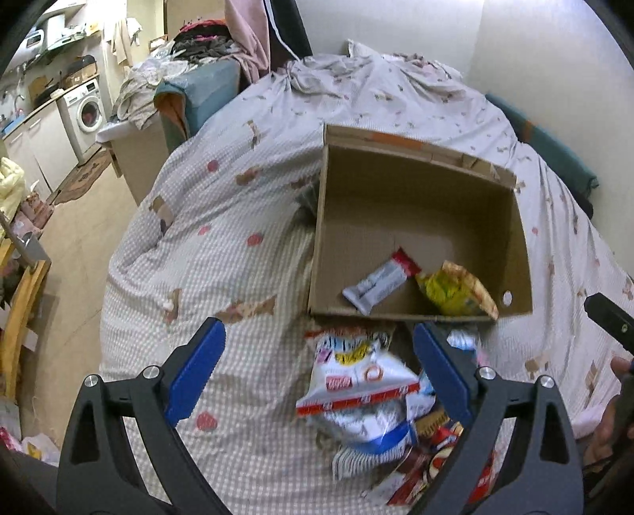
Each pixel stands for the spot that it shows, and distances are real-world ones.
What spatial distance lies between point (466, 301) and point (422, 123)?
719mm

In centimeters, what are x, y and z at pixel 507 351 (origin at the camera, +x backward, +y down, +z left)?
(-25.2, 13.9, -27.3)

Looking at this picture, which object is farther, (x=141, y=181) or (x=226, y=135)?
(x=141, y=181)

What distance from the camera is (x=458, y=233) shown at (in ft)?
1.133

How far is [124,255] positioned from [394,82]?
1210 mm

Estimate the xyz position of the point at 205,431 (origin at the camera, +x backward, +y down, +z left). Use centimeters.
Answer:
(-18.2, 18.2, 11.6)

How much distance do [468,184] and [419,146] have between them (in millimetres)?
174

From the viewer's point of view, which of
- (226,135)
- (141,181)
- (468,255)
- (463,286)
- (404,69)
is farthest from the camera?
(404,69)

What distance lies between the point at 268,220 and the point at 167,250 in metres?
0.170

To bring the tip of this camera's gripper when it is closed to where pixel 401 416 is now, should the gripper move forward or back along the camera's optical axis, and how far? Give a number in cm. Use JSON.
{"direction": "forward", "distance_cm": 4.0}

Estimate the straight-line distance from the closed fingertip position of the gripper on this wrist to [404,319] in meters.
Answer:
0.114

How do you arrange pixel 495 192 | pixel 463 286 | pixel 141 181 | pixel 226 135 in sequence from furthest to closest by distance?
pixel 141 181 → pixel 226 135 → pixel 495 192 → pixel 463 286

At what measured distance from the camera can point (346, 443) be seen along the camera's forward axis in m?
0.163

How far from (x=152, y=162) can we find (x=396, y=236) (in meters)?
0.747

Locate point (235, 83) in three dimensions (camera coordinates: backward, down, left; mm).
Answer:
(-616, -553, 270)

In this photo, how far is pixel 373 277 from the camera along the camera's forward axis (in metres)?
0.305

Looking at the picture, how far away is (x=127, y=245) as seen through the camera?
305mm

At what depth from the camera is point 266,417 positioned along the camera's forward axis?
19.7 centimetres

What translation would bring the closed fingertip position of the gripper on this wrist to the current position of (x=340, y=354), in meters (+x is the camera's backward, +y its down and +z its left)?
(-0.082, 0.058, -0.021)

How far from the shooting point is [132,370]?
0.198m

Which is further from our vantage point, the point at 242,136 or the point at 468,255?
the point at 242,136

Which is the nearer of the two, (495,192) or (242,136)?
(495,192)

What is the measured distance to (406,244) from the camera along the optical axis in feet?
1.095

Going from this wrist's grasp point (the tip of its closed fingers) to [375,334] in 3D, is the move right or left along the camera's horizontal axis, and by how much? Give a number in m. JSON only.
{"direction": "right", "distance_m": 0.055}

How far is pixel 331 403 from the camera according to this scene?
17.4 cm

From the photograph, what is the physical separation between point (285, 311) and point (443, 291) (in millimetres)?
183

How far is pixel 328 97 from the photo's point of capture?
73.1 cm
